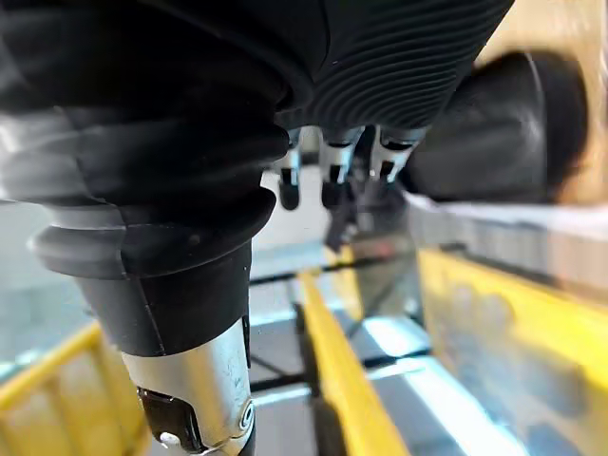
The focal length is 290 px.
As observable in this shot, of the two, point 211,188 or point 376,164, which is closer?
point 211,188

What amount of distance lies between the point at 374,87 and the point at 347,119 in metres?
0.016

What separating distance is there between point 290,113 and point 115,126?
52 mm

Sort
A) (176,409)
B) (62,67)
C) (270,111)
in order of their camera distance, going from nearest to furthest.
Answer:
(62,67), (270,111), (176,409)

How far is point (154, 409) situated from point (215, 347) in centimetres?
3.0

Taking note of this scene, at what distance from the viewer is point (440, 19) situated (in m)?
0.063

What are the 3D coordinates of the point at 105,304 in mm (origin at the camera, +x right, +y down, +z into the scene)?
(-47, 16, 71)

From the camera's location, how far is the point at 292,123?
3.64 inches

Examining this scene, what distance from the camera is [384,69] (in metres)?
0.075

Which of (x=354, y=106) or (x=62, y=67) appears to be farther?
(x=354, y=106)

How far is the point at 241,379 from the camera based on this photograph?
4.03 inches

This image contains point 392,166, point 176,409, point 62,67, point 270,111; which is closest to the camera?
point 62,67

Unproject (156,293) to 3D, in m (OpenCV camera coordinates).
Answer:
(-0.034, 0.013, 0.070)

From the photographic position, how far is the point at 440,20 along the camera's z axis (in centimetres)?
6.3

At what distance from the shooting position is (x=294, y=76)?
0.062 metres

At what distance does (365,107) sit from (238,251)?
60 mm

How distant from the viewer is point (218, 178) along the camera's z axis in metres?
0.060

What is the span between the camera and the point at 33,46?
39mm

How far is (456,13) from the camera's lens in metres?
0.063

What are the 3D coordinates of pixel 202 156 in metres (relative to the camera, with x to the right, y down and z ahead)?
(-0.018, -0.016, 0.055)

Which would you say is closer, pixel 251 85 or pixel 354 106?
pixel 251 85

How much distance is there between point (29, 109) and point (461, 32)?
0.091 m
